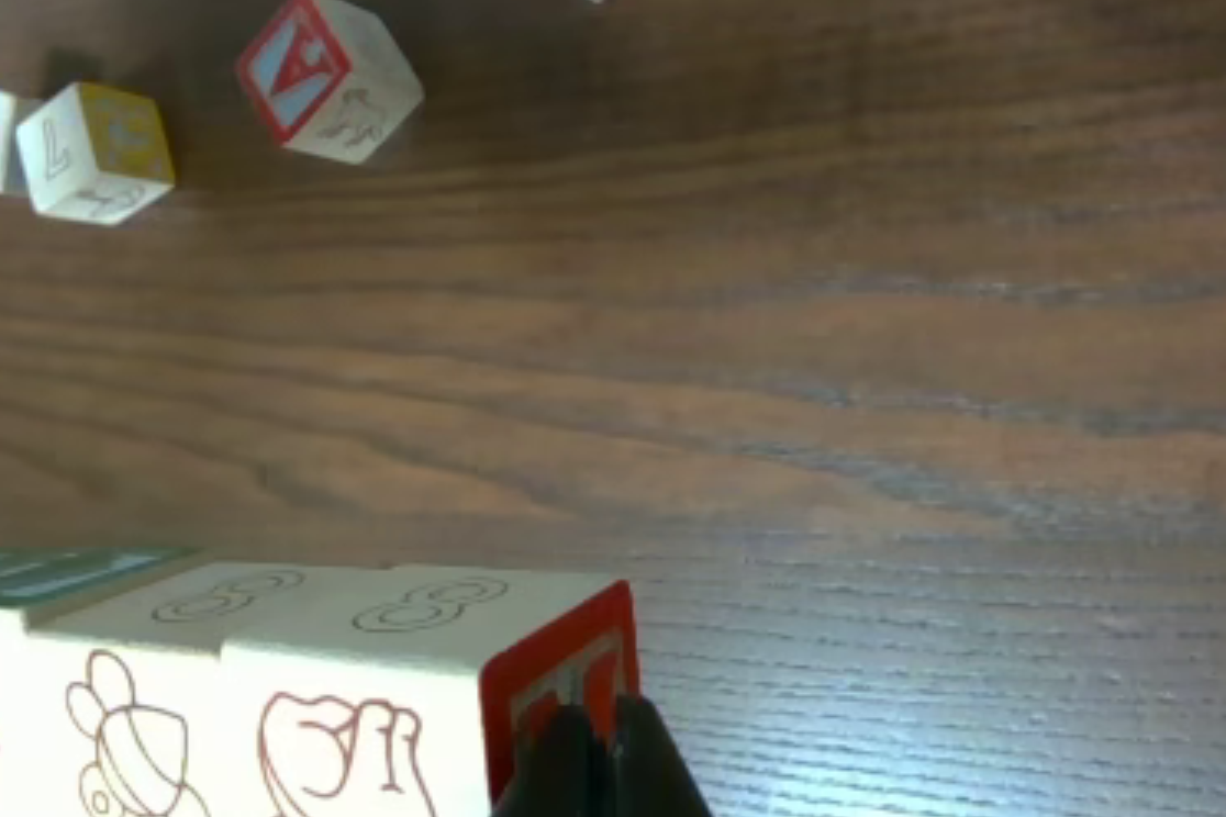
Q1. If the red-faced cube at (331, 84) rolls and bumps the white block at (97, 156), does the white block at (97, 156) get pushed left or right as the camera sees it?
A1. Left

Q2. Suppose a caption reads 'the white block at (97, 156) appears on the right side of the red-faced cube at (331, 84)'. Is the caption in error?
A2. Yes

